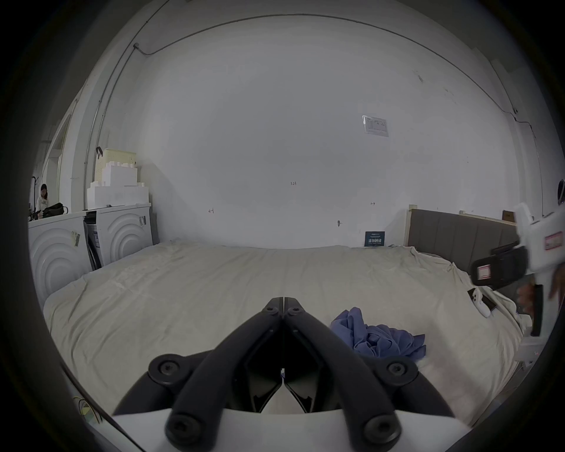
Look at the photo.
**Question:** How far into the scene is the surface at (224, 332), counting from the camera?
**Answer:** 14.0 in

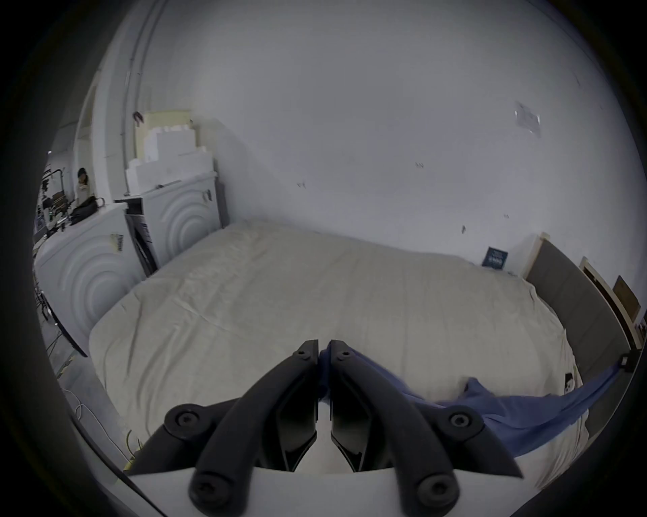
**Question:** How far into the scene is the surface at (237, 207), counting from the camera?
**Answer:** 50.6 in

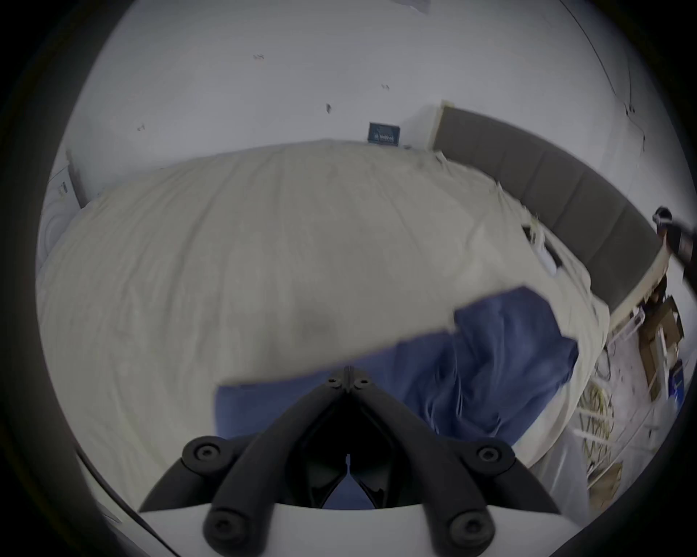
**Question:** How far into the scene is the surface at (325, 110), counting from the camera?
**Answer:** 29.8 in

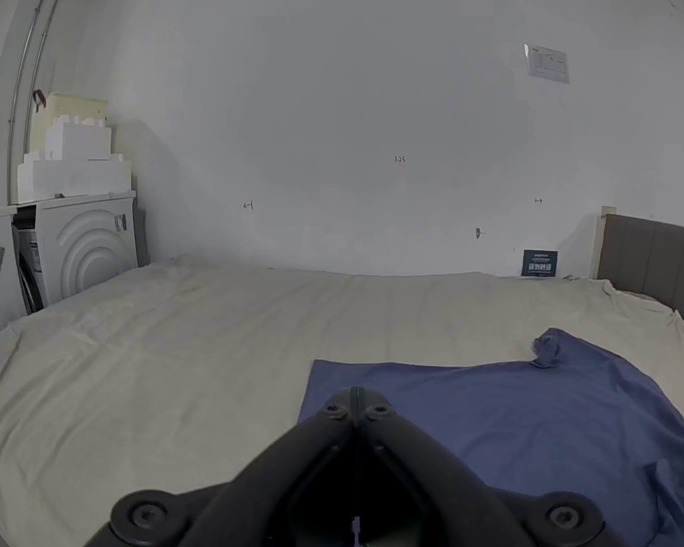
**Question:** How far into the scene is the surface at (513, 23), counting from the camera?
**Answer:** 34.2 in

